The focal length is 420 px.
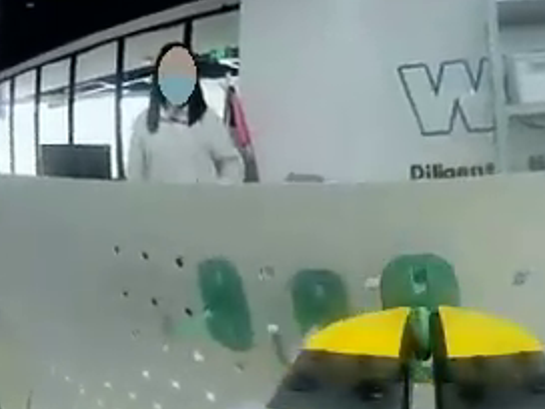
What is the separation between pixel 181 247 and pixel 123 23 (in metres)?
4.913

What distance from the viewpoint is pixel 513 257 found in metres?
0.129

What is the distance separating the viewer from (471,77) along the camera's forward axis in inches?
88.29

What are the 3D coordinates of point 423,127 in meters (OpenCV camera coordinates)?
(0.918, -0.465, 2.431)

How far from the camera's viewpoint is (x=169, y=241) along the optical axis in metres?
0.208

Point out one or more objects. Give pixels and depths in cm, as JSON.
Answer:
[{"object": "back wall", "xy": [351, 99], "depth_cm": 253.8}]

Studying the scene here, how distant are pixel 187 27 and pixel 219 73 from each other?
0.679 m

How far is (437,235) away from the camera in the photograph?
142 millimetres

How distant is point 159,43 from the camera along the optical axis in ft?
13.850

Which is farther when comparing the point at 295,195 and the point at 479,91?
the point at 479,91

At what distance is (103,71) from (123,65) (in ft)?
1.281

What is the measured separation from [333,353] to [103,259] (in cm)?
19.2

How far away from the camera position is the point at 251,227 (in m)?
0.180

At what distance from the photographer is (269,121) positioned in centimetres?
275.7

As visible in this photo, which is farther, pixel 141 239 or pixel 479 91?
pixel 479 91

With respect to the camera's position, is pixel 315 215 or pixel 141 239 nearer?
pixel 315 215

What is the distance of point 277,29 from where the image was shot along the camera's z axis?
266.7 centimetres

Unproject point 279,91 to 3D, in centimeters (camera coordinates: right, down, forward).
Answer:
(3.4, -72.7, 270.5)
